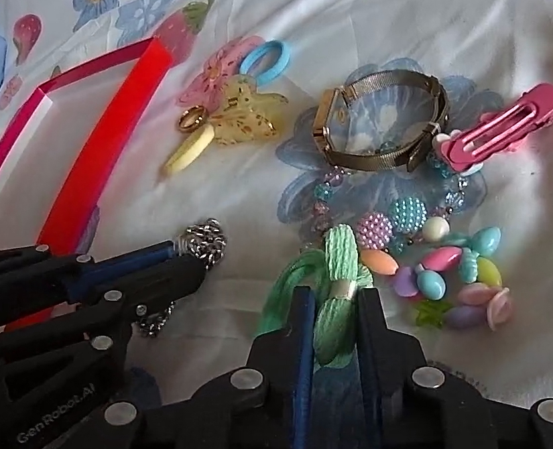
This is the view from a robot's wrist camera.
Prompt: What is the distance between the camera and point x=313, y=281, in m?
Response: 0.13 m

Prompt: I wonder if point x=431, y=299 is further away from the camera than point x=333, y=187. Reply YES or NO.
Response: NO

Prompt: Looking from the camera, how much further away is point x=552, y=283 than point x=274, y=416, in m?
Response: 0.03 m

Prompt: So how far away from us is point x=336, y=64 in this picture, in m?
Response: 0.22 m

Prompt: What is the distance between the camera and point x=268, y=88, in m?
Response: 0.24 m

Prompt: Say how far point x=333, y=187 is from point x=552, y=283. Use m.
Response: 0.10 m

Prompt: what's the real distance point x=268, y=88 to point x=313, y=281
Use m.
Response: 0.15 m

